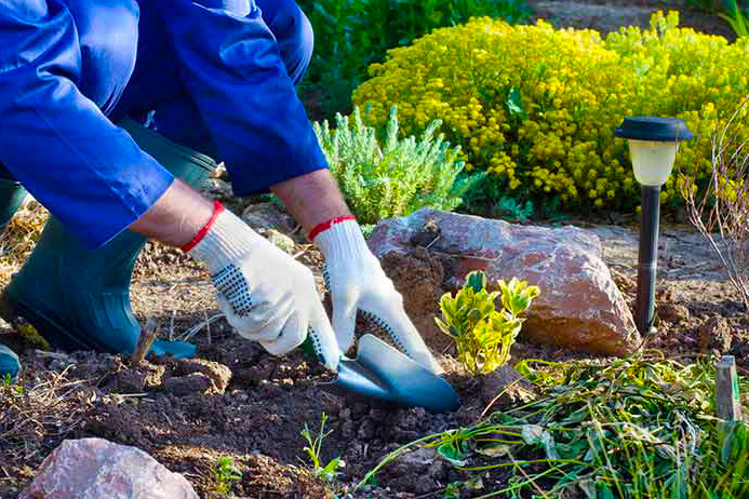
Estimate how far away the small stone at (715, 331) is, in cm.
280.1
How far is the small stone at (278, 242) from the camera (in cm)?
364.7
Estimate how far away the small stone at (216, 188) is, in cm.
423.0
